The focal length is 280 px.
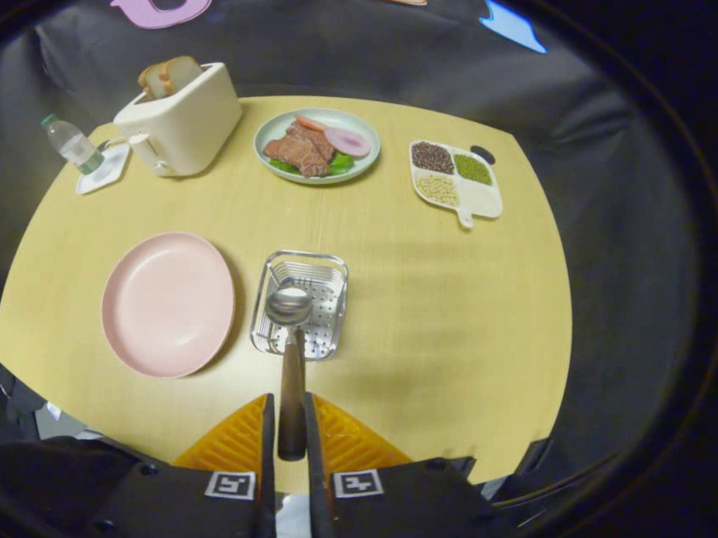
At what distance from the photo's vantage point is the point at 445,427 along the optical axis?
287 mm

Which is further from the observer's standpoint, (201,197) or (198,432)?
(201,197)

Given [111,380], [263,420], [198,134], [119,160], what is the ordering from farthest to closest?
[119,160], [198,134], [111,380], [263,420]

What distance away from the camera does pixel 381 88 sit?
54.8 centimetres

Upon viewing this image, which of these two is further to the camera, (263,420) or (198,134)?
(198,134)

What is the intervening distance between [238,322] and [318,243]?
0.155m

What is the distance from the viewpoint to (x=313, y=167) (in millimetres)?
361

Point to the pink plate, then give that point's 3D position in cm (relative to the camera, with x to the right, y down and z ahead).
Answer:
[168, 304], at (-24.7, 5.1, 30.1)

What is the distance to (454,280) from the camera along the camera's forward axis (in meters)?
0.369

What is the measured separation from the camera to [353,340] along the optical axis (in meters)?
0.321

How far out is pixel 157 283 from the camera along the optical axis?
0.307 meters

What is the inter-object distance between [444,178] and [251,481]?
46.7 cm

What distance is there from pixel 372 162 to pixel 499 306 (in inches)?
11.84

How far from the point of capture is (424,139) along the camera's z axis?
47.6 cm

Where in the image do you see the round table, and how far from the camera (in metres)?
(422, 329), 0.336 metres

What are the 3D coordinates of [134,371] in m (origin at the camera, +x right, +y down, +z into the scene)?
(-0.292, 0.157, 0.257)

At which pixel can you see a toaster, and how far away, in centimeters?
(183, 118), 27.5 centimeters

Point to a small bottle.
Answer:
[71, 145]

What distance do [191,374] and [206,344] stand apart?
5.2 centimetres

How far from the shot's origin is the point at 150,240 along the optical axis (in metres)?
0.304

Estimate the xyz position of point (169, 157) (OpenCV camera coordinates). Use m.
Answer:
(-0.269, -0.205, 0.319)

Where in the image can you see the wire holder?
(325,302)
